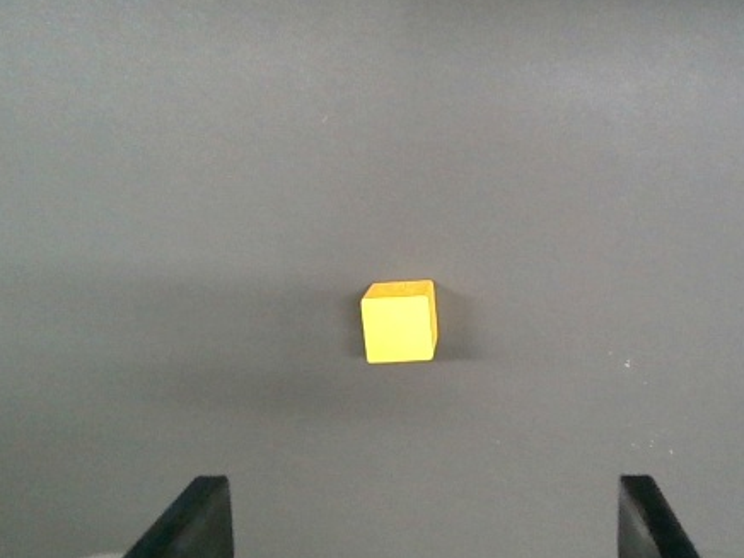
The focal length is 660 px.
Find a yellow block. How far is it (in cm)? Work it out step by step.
Location: (396, 323)
Edge pixels: (397, 282), (402, 362)
Span in pixels = sqrt((402 - 397)^2 + (362 - 282)^2) = 80 px
Actual span ≈ 6.2 cm
Distance from the camera = focal length * actual span / span in pixels = 660 * 6.2 / 80 = 51.1 cm
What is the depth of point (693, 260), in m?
0.520
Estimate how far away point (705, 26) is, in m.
0.483
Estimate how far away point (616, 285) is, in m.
0.526
